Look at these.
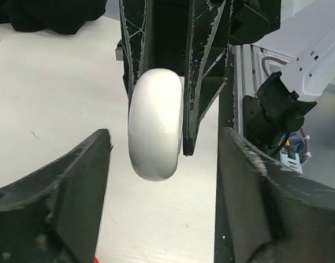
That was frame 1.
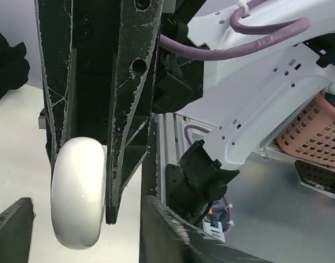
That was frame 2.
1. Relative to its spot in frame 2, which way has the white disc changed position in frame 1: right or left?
right
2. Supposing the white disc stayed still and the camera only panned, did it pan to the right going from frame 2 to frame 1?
no
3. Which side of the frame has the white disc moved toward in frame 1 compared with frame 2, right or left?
right
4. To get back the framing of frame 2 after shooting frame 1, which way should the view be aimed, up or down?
up
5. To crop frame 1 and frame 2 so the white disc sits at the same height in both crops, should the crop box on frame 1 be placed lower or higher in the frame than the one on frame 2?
higher
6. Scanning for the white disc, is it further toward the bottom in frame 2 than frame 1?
yes
